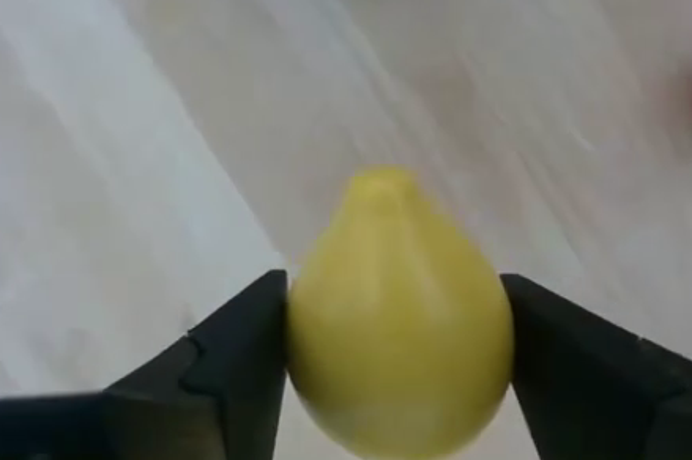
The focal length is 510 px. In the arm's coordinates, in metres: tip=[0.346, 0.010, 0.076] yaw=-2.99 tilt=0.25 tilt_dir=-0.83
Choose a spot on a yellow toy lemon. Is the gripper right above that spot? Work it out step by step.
Yellow toy lemon: pixel (399, 317)
Where the gripper would land: (405, 301)
Offset right in the picture ≈ 0.000 m
Offset up in the picture ≈ 0.006 m (as if seen from straight overhead; perspective puts the point's pixel below the landing spot)
Picture right, in the arm's axes = (cos(yaw), sin(yaw)) = (cos(-2.99), sin(-2.99)) = (-0.989, -0.151)
Picture up, in the arm's axes = (-sin(yaw), cos(yaw)) = (0.151, -0.989)
Move = offset right · picture right + offset up · picture up = 0.000 · (-0.989, -0.151) + 0.006 · (0.151, -0.989) = (0.001, -0.006) m
New position = tip + move = (0.346, 0.010) + (0.001, -0.006) = (0.347, 0.004) m
Length of the move = √(0.001² + (-0.006)²) = 0.006 m
Lined up (within 0.02 m)? 0.006 < 0.02, so yes
